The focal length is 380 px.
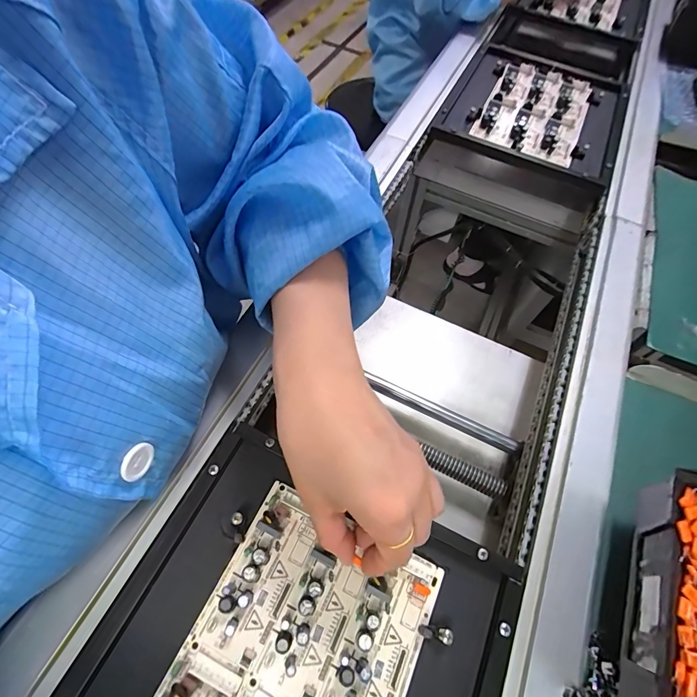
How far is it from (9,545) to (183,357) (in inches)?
4.31

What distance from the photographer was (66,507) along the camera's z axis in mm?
174

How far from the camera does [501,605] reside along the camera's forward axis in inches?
9.77

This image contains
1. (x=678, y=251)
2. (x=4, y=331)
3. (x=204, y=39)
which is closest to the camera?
(x=4, y=331)

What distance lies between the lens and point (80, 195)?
0.17 metres

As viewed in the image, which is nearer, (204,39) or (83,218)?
(83,218)

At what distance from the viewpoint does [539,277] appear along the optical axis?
0.79 m

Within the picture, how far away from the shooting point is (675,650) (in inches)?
7.70

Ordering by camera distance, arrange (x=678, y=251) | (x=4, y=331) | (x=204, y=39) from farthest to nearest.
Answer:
(x=678, y=251) → (x=204, y=39) → (x=4, y=331)

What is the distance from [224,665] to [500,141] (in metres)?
0.59

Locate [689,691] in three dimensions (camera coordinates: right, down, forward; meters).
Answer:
(0.171, 0.172, 0.187)

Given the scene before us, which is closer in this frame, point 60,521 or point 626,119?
point 60,521

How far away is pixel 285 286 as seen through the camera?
236 mm

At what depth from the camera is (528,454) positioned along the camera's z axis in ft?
1.12

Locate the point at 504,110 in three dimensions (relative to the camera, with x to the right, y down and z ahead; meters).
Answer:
(0.210, -0.320, 0.516)

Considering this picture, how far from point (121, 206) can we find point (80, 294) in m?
0.05

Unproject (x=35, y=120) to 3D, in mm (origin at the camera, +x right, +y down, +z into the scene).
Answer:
(-123, -89, 151)

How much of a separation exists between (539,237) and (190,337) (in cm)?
62.8

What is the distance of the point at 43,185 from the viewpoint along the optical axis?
16.4cm

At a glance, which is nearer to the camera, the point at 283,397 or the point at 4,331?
the point at 4,331

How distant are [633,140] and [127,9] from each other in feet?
1.82

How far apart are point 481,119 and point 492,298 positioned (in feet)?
2.73

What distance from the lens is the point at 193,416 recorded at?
0.799 feet
